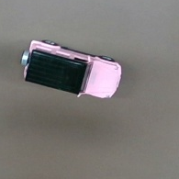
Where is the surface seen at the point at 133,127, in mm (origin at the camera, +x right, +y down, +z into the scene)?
(63, 54, 525)

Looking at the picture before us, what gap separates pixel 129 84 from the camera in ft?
1.668

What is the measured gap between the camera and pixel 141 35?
19.26 inches

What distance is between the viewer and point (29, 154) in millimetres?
530

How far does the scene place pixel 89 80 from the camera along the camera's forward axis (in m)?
0.459

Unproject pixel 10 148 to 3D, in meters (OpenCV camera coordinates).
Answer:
(-0.116, 0.086, 0.526)

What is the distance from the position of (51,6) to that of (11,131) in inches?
7.46

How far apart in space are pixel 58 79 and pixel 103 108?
0.326 feet

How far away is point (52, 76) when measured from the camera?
0.445 metres

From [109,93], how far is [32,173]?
17.6 centimetres

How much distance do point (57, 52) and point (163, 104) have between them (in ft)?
0.577

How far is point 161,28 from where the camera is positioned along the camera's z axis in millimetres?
487

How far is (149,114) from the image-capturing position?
0.521 meters

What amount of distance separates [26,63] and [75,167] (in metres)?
0.181

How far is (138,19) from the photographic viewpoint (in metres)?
0.483

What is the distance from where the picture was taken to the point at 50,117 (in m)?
0.516

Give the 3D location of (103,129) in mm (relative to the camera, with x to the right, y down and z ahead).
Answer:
(20, 58, 525)

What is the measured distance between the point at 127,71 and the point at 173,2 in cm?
11.3
